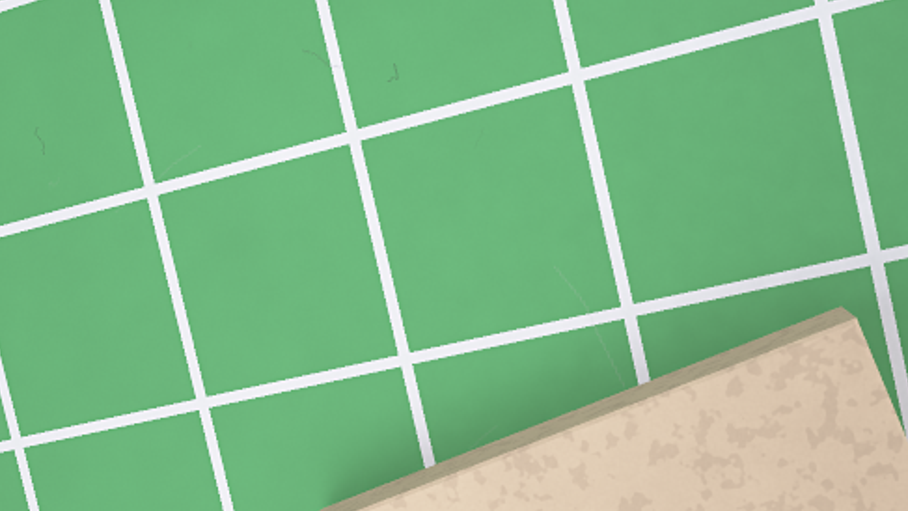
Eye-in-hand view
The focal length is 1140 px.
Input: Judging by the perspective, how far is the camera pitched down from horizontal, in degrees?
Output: 76 deg
